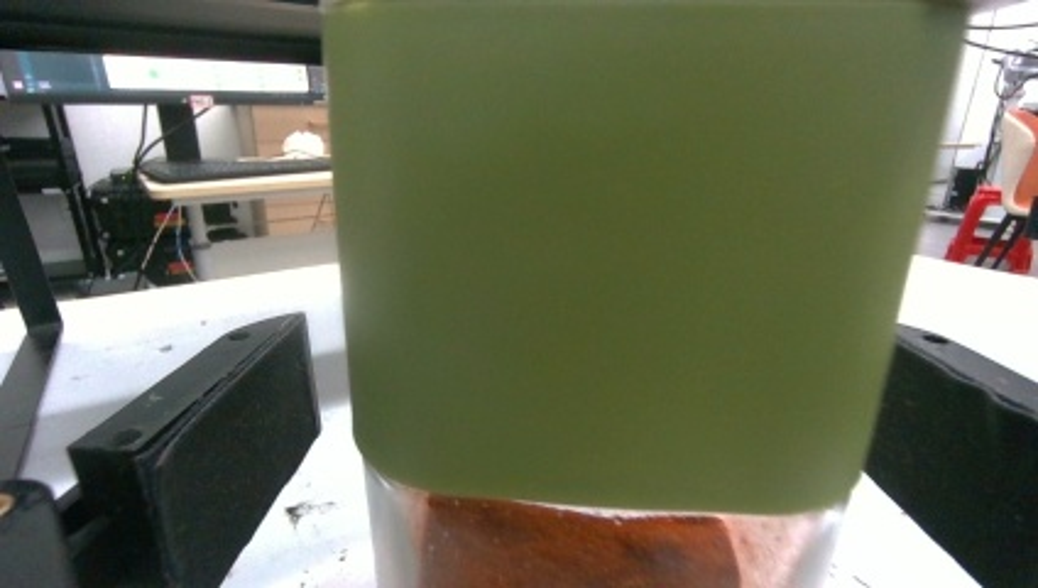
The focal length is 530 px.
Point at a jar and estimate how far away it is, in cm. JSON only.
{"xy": [637, 246], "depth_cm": 4.4}
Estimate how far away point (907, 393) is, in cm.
7.6
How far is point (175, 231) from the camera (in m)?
2.272
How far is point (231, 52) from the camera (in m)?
0.288
